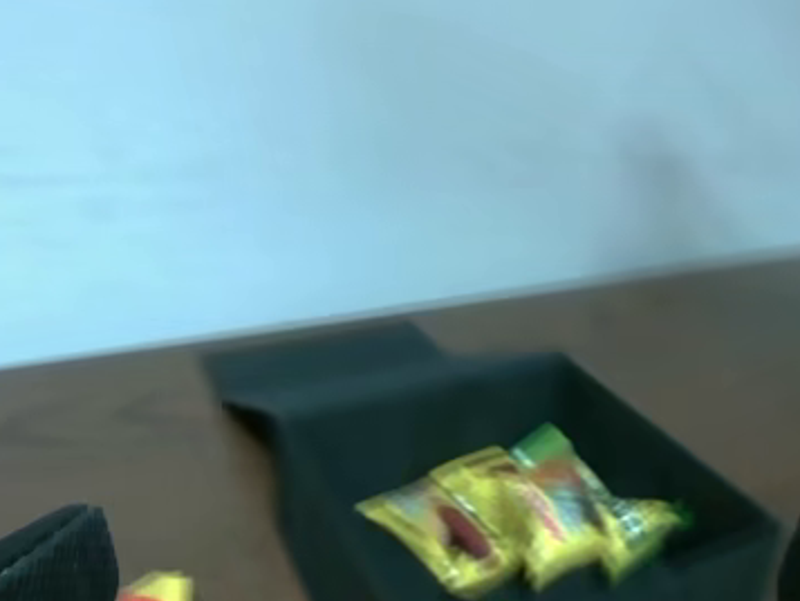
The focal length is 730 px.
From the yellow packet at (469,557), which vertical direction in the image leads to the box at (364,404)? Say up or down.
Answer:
up
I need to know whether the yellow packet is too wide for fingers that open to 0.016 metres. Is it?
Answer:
yes
